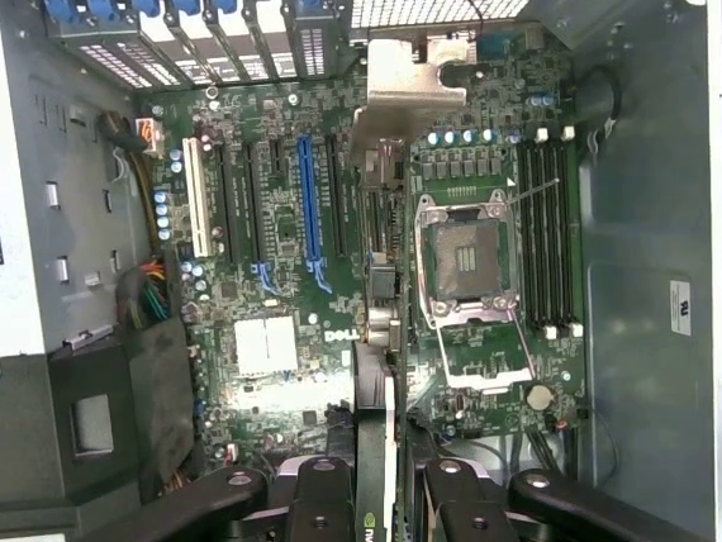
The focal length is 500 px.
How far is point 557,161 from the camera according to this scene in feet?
1.241

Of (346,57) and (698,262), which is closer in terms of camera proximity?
(698,262)

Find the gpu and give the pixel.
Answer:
(381,345)

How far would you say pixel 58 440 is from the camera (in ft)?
0.767

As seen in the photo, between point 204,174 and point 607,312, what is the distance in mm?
312

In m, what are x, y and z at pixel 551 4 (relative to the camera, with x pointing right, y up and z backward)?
(0.116, 0.162, -0.303)

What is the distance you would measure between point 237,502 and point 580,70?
0.380 metres

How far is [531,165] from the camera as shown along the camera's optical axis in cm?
37.9

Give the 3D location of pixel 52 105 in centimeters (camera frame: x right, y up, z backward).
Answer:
(-16.1, 8.7, -25.6)

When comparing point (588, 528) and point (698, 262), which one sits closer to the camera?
point (588, 528)

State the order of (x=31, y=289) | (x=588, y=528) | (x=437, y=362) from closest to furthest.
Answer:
(x=588, y=528)
(x=31, y=289)
(x=437, y=362)

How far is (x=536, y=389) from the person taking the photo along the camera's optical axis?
0.391 meters

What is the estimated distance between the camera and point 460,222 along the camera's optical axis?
0.379 metres

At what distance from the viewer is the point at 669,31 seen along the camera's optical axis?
10.34 inches

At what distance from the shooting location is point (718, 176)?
0.779 feet

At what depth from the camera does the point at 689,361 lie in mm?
268

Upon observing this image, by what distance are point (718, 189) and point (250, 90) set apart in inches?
11.77

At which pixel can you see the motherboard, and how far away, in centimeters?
[267,345], 37.5 centimeters

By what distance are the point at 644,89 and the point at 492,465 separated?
295mm
